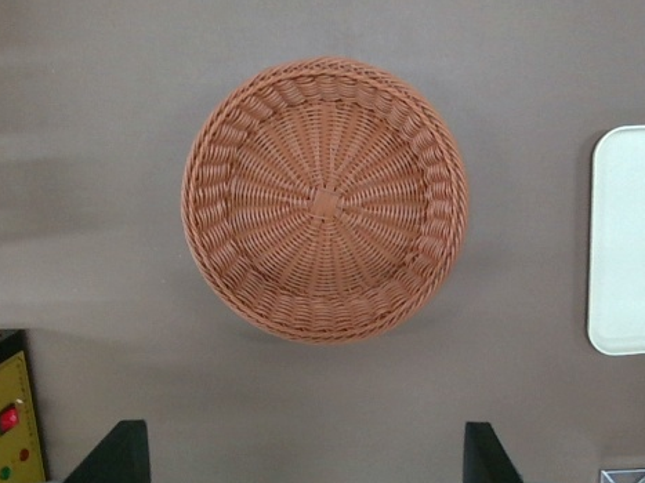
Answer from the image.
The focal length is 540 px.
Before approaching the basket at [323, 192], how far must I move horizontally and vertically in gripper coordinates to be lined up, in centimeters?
1.4 cm to the left, then 5.3 cm up

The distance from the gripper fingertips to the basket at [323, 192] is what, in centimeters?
44.1 cm

